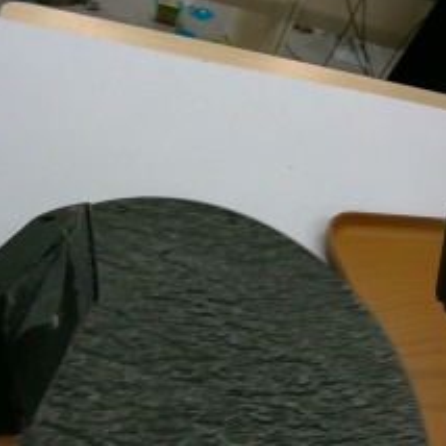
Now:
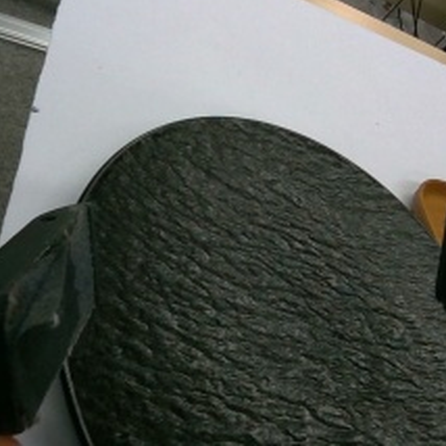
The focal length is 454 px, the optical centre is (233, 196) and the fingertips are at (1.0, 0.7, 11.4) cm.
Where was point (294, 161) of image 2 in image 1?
[187, 227]
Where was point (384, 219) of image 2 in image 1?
[286, 265]
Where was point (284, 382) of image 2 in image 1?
out of view
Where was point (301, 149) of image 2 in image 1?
[193, 213]
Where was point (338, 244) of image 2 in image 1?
[238, 300]
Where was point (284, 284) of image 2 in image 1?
[178, 352]
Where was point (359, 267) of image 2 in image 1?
[261, 319]
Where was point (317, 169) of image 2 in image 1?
[211, 230]
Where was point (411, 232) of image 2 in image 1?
[314, 272]
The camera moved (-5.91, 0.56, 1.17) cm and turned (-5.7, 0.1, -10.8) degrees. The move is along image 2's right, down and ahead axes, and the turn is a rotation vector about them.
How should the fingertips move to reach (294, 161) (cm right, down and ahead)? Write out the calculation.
Same point in image 1: (187, 227)
Lens distortion: small
Corrected for the turn = (187, 227) rotated by (5.7, -0.1, 10.8) degrees = (185, 173)
Shift in x = 185 − 294 = -109 px
Pixels from centre = 185 − 233 = -48 px
Depth = (focal length × move right − pixels from centre × move ahead) ÷ shift = (454 × (-5.91) − (-48) × 1.17) ÷ (-109) = (-2683.14 − (-56.16)) ÷ (-109) = -2626.98 ÷ (-109) = 24.1 cm
Right of the camera = (x − centre x) × depth ÷ focal length = (294 − 233) × 24.1 ÷ 454 = 3.2 cm
Down from the camera = (y − centre y) × depth ÷ focal length = (161 − 196) × 24.1 ÷ 454 = -1.9 cm
Offset = (right, down, depth) − fingertips = (3.2, -1.9, 24.1) − (1.0, 0.7, 11.4) = (2.2, -2.6, 12.7) cm
Between the fingers? no
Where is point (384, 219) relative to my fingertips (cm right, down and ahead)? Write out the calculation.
Same point in image 1: (286, 265)
Lens distortion: small
Corrected for the turn = (286, 265) rotated by (5.7, -0.1, 10.8) degrees = (275, 228)
Shift in x = 275 − 384 = -109 px
Pixels from centre = 275 − 233 = 42 px
Depth = (focal length × move right − pixels from centre × move ahead) ÷ shift = (454 × (-5.91) − 42 × 1.17) ÷ (-109) = (-2683.14 − 49.14) ÷ (-109) = -2732.28 ÷ (-109) = 25.1 cm
Right of the camera = (x − centre x) × depth ÷ focal length = (384 − 233) × 25.1 ÷ 454 = 8.3 cm
Down from the camera = (y − centre y) × depth ÷ focal length = (219 − 196) × 25.1 ÷ 454 = 1.3 cm
Offset = (right, down, depth) − fingertips = (8.3, 1.3, 25.1) − (1.0, 0.7, 11.4) = (7.3, 0.6, 13.7) cm
Between the fingers? no
